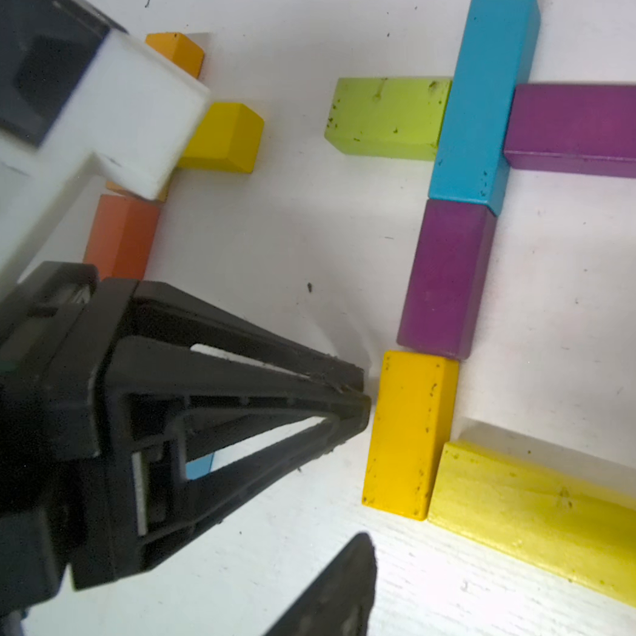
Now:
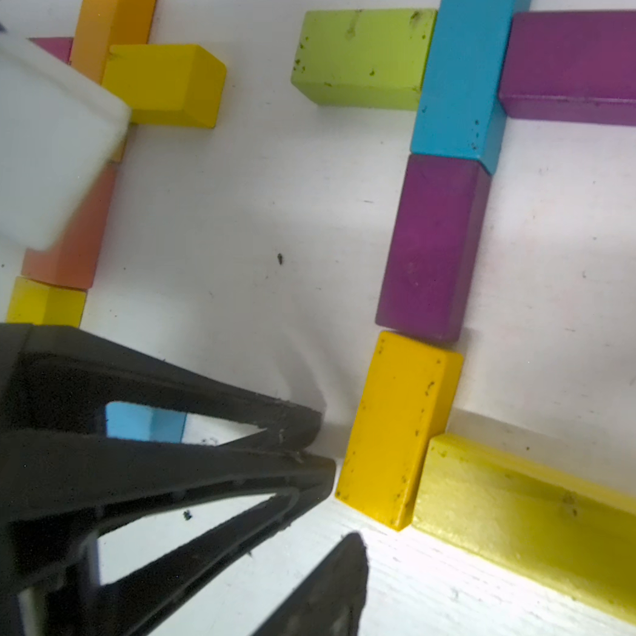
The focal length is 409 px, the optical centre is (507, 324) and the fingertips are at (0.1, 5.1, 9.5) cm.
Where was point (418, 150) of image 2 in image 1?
[435, 195]
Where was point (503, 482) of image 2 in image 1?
[508, 479]
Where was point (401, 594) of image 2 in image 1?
[415, 587]
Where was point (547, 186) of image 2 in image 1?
[544, 226]
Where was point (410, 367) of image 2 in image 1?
[415, 374]
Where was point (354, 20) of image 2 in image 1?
[381, 86]
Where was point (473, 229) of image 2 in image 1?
[481, 262]
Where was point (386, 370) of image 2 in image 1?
[395, 382]
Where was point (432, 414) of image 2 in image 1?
[439, 413]
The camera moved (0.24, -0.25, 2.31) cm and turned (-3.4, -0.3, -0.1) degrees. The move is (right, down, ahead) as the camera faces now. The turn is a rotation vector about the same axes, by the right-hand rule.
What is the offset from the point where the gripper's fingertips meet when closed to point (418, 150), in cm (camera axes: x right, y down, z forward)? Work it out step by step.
Same point in image 1: (435, 195)
Lens distortion: small
Corrected for the turn = (435, 195) rotated by (3.4, 0.3, 0.1) degrees = (436, 168)
Disparity in x = 436 - 418 = 18 px
Pixels from centre = 436 - 507 = -71 px
Depth = (focal length * move right - pixels from centre * move ahead) / disparity = (409 * 0.24 - (-71) * 2.31) / 18 = (98.16 - (-164.01)) / 18 = 262.17 / 18 = 14.6 cm
Right of the camera ~ -3.2 cm
Down from the camera ~ -5.8 cm
Offset = (right, down, depth) - fingertips = (-3.2, -5.8, 14.6) - (0.1, 5.1, 9.5) = (-3.3, -10.9, 5.1) cm
Between the fingers? no
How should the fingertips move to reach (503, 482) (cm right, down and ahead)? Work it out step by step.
Same point in image 1: (508, 479)
Lens distortion: small
Corrected for the turn = (508, 479) rotated by (3.4, 0.3, 0.1) degrees = (510, 452)
Disparity in y = 452 - 482 = -30 px
Pixels from centre = 452 - 324 = 128 px
Depth = (focal length * move down - pixels from centre * move ahead) / disparity = (409 * (-0.25) - 128 * 2.31) / (-30) = (-102.25 - 295.68) / (-30) = -397.93 / (-30) = 13.3 cm
Right of the camera ~ -0.1 cm
Down from the camera ~ 4.8 cm
Offset = (right, down, depth) - fingertips = (-0.1, 4.8, 13.3) - (0.1, 5.1, 9.5) = (-0.2, -0.3, 3.8) cm
Between the fingers? no
